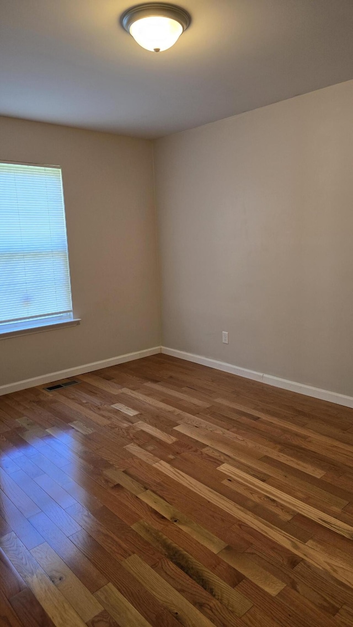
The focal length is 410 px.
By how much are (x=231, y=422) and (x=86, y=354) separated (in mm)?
1924

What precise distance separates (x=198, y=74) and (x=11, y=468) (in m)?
2.81

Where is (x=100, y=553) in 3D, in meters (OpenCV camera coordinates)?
(-0.34, 1.06, 1.83)

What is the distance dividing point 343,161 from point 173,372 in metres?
2.46

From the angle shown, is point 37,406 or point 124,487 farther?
point 37,406

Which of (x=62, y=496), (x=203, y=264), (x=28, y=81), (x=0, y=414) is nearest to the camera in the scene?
(x=62, y=496)

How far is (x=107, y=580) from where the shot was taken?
1.69m

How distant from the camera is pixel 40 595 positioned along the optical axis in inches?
64.3

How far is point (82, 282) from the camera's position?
14.0ft

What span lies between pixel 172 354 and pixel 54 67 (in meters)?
3.17

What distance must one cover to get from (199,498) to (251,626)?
0.75m

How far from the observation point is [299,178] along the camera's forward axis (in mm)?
3361

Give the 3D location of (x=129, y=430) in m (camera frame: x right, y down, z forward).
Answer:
(-0.34, 0.85, 3.00)

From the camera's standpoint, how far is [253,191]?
3725 mm

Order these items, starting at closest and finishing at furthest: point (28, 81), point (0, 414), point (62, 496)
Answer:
point (62, 496) → point (28, 81) → point (0, 414)

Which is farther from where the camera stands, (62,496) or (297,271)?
(297,271)

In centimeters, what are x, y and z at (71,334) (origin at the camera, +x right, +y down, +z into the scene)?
(-107, 21, 423)

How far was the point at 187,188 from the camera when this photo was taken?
4.35 metres

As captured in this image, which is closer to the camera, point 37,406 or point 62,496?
point 62,496

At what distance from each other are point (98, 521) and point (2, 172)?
298 centimetres

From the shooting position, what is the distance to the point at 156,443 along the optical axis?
280cm

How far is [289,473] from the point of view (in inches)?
94.0

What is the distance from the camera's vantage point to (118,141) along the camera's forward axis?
4.37 metres
